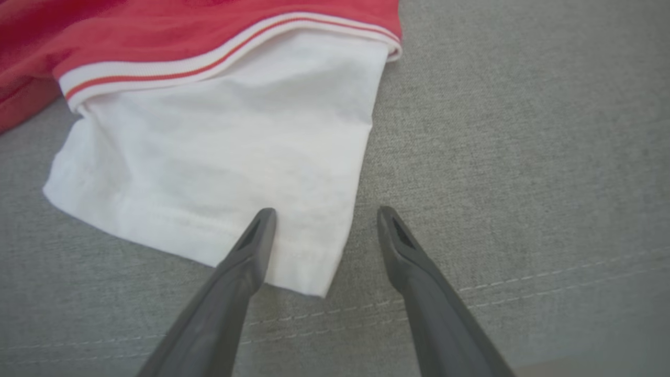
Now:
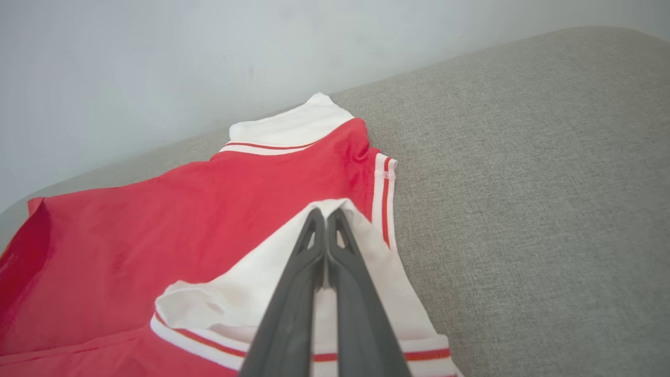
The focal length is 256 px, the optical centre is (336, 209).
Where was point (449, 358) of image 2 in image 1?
out of view
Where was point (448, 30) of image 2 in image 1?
out of view
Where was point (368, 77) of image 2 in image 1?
out of view
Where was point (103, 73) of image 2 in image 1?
out of view
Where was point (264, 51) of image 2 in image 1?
out of view
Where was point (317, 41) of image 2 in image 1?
out of view
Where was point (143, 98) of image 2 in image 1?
out of view
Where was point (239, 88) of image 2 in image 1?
out of view
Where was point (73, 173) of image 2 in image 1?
out of view
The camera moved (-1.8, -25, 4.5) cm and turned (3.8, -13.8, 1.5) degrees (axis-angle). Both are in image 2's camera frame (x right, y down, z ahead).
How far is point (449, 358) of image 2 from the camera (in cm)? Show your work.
Same point in image 1: out of view, so can't triangulate
Depth by eye: about 12.9 cm
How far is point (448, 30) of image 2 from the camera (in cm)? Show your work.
Same point in image 1: out of view, so can't triangulate
Depth by eye: about 38.5 cm
